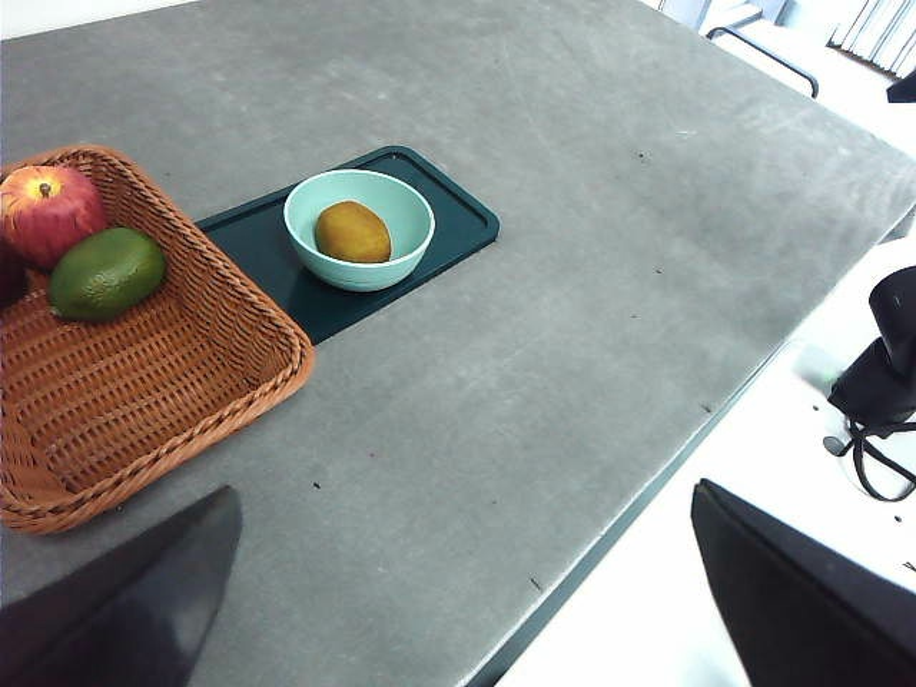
**Question:** find the forward offset of the mint-teal bowl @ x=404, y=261 from the fingertips along the gripper's pointing direction
[millimeters] Roughly is fine. Number only.
**Answer:** 406

**Question:** find the forward offset of the green fruit from the fingertips along the gripper's pointing direction
[millimeters] Roughly is fine. Number only.
**Answer:** 331

**Question:** find the forward offset of the orange-brown fruit from the fingertips along the gripper's pointing direction
[millimeters] Roughly is fine. Number only.
**Answer:** 422

**Question:** distance left right from fingers to the mint-teal bowl, in millimeters? Roughly is fine. Number only. Use signs: + is right.
**Answer:** -53

**Question:** Is the green fruit sitting left or right of the fingertips?
**Answer:** left

